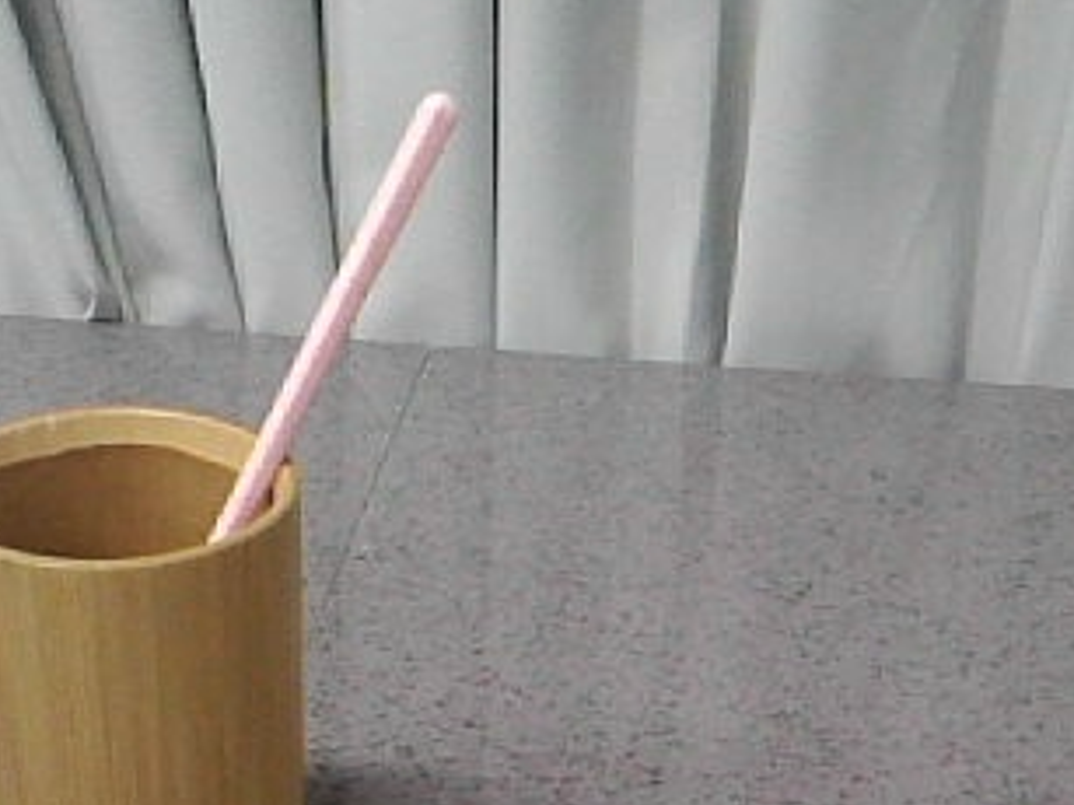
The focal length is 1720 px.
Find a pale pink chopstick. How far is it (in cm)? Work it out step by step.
Location: (435, 113)
Edges: (225, 537), (446, 96)
Apparent size = sqrt((446 - 225)**2 + (537 - 96)**2) = 493 px
True size ~ 10.9 cm
Distance = focal length * true size / apparent size = 1720 * 10.9 / 493 = 38.0 cm
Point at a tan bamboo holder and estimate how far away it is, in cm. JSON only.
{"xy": [124, 656], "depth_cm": 36.7}
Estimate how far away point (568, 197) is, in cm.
78.2
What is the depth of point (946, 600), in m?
0.627
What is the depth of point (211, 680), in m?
0.379
